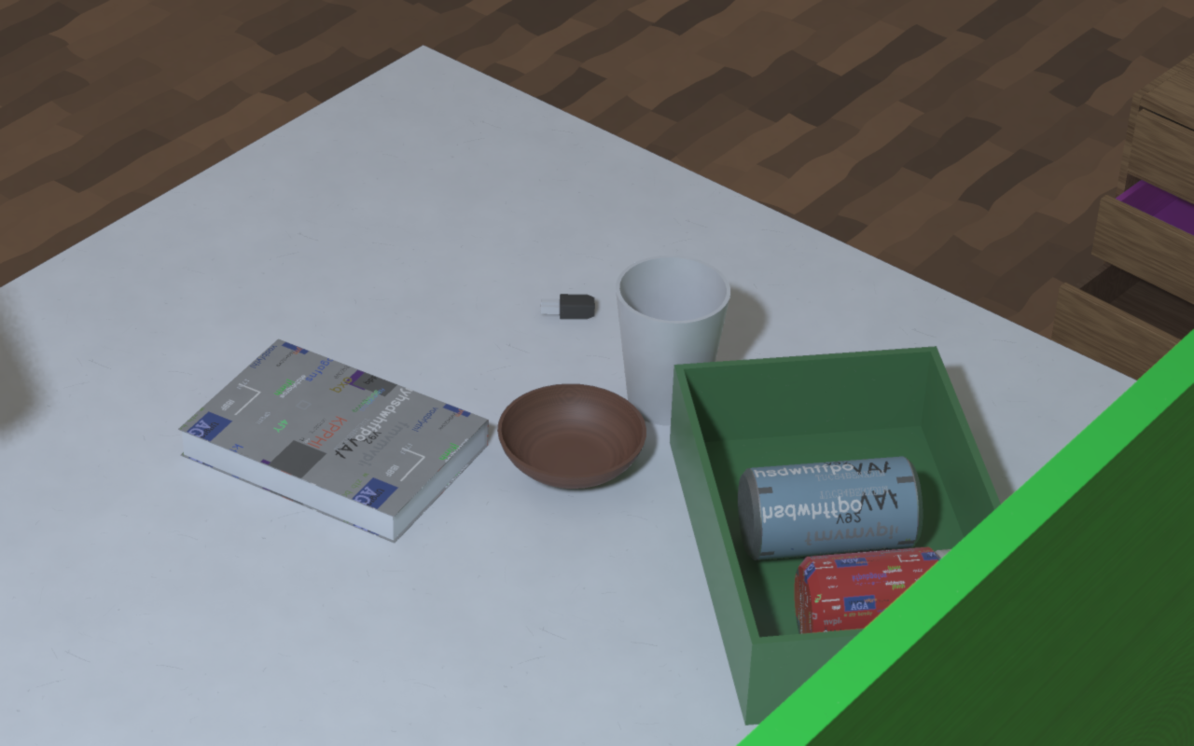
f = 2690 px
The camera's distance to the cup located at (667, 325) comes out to 1.98 m.
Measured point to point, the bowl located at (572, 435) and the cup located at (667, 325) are 0.12 m apart.
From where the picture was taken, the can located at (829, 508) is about 1.89 m away.
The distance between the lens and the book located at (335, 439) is 1.99 m.
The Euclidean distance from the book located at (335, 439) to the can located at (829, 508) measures 0.37 m.
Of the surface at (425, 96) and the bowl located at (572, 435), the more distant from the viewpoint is the surface at (425, 96).
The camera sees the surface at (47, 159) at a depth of 3.90 m.
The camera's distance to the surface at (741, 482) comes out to 1.93 m.
